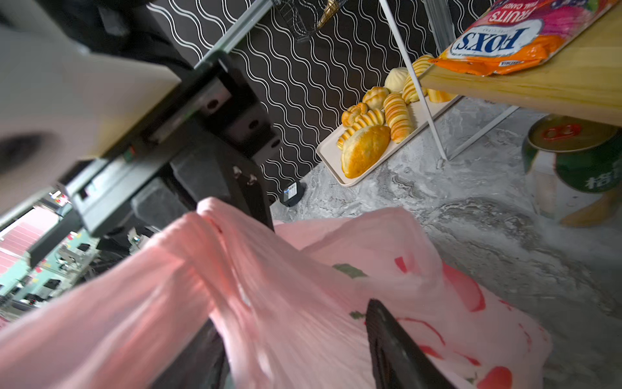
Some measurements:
the orange snack bag at pixel [523, 30] lateral side: right
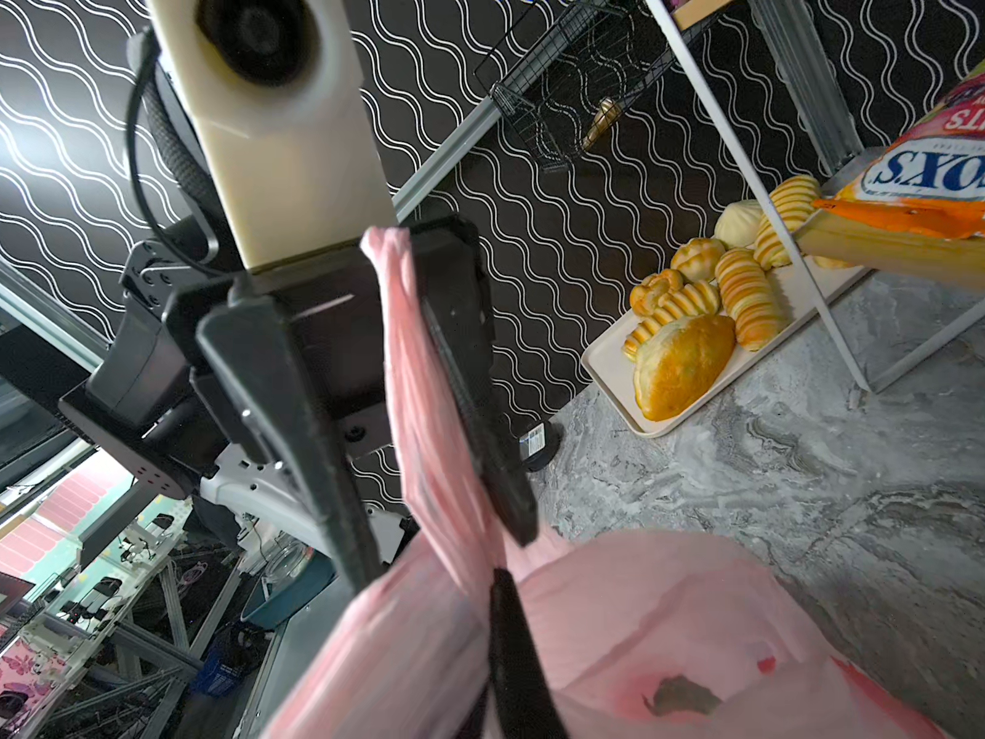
the orange snack bag at pixel [941, 196] lateral side: right
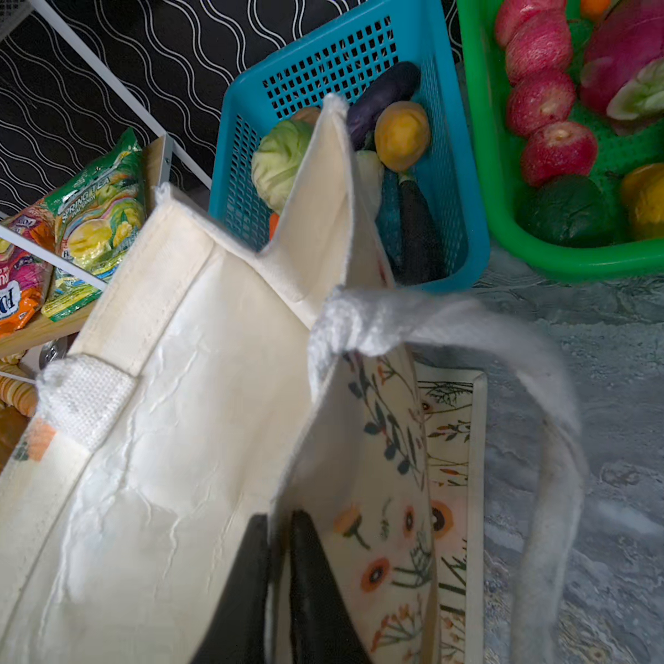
the green fruit basket at pixel [642, 257] lateral side: right
